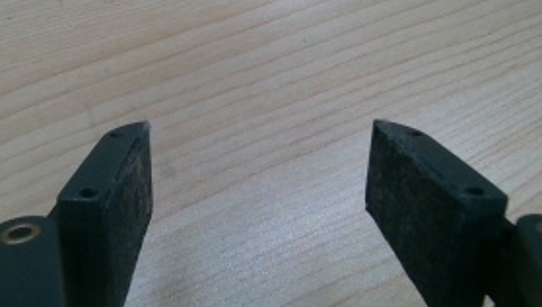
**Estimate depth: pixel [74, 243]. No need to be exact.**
Looks like 3 inches.

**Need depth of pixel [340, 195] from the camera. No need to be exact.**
It's roughly 6 inches from the lens.

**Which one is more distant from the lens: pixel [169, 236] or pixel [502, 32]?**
It's pixel [502, 32].

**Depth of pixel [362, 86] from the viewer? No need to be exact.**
Looks like 7 inches.

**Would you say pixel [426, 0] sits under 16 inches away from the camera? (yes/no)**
yes

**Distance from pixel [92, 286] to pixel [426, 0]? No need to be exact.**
About 7 inches.

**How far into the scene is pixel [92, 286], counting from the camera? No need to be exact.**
Roughly 3 inches.

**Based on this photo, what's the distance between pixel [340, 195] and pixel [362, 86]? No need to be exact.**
2 inches or so.

